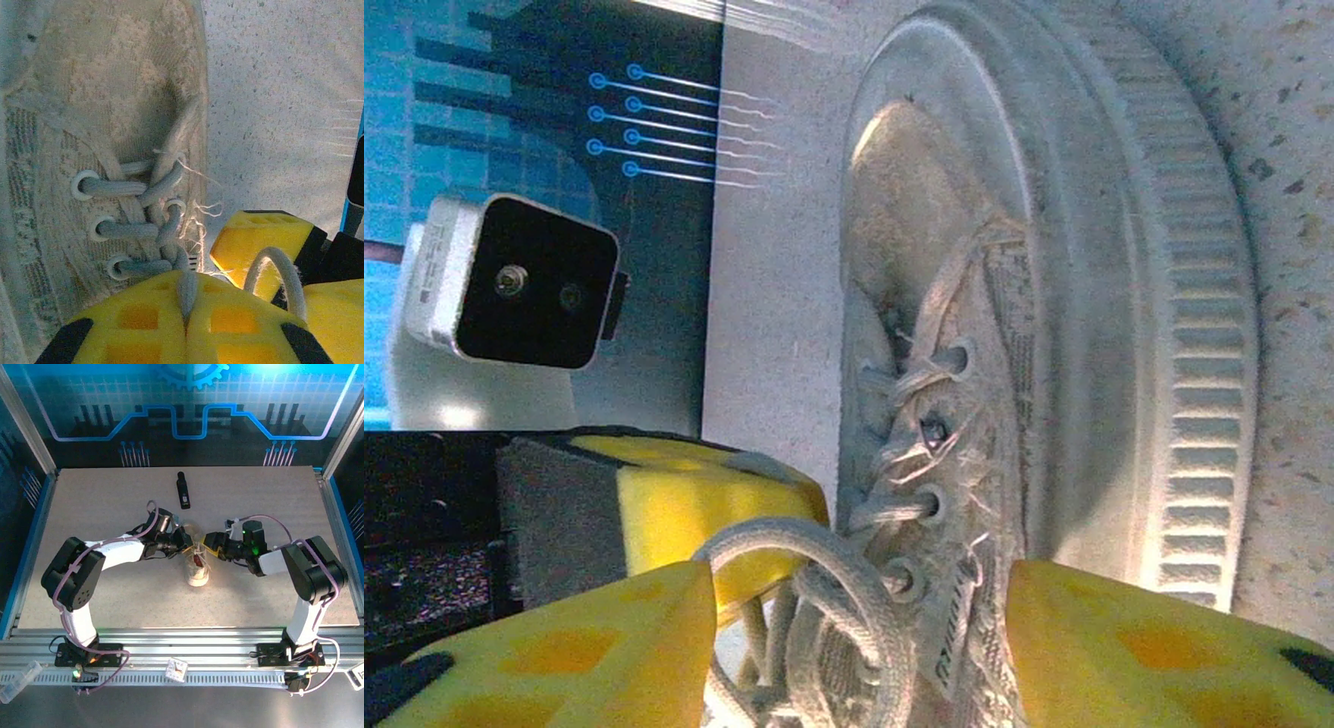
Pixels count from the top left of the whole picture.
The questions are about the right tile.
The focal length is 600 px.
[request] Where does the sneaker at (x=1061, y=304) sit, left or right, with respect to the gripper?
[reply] Right.
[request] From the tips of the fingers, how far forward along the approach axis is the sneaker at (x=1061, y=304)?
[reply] Around 2.6 cm.
